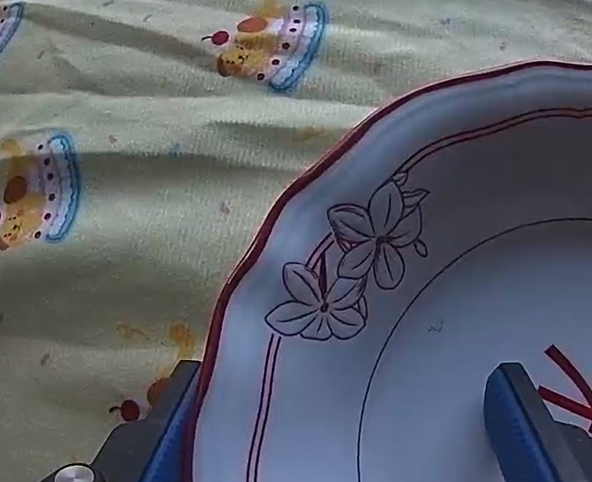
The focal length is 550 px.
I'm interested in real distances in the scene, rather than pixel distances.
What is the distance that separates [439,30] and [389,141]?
0.069m

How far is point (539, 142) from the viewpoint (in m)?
0.118

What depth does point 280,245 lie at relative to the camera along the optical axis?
10.9cm

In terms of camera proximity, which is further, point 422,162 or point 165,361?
point 165,361

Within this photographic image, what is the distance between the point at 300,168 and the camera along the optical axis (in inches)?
5.83

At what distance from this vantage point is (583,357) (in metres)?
0.120

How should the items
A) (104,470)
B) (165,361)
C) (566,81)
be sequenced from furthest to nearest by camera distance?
(165,361)
(566,81)
(104,470)

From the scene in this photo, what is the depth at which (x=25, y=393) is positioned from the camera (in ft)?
0.447

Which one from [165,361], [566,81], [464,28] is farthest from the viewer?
[464,28]

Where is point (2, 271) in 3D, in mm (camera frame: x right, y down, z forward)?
(-87, 9, 146)

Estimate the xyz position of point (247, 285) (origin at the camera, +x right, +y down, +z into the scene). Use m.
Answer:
(-0.009, 0.009, 0.106)

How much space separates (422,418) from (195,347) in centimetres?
5.8

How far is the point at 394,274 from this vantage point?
0.395ft

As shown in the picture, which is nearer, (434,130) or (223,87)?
(434,130)

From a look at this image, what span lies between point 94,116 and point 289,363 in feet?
0.335

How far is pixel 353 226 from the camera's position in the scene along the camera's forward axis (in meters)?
0.113

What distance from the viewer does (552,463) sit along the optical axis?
0.079 metres

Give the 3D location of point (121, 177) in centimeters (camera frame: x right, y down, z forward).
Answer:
(-5.0, -1.8, 15.2)

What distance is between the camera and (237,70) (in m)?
0.161

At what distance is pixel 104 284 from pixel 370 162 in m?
0.079

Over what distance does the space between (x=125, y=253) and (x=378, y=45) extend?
0.096 metres

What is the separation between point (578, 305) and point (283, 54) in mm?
110

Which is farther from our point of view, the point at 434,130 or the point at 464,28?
the point at 464,28
